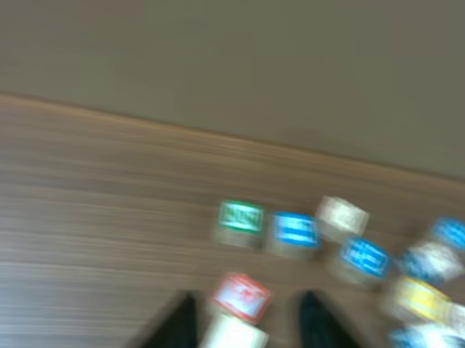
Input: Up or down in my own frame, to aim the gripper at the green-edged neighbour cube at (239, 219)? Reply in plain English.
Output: It's down in the gripper's frame.
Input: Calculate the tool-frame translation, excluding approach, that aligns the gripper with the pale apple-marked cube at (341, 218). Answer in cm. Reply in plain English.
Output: Go 8.4 centimetres to the right and 10.9 centimetres down.
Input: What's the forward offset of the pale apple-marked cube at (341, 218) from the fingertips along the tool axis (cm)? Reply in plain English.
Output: 22.1 centimetres from the fingertips.
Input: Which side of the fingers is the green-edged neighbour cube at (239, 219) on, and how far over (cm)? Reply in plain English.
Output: Around 1.4 centimetres to the left.
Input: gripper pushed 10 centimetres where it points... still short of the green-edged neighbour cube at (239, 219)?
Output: yes
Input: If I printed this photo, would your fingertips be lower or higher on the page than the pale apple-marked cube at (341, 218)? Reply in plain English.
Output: The fingertips are lower in the photo.
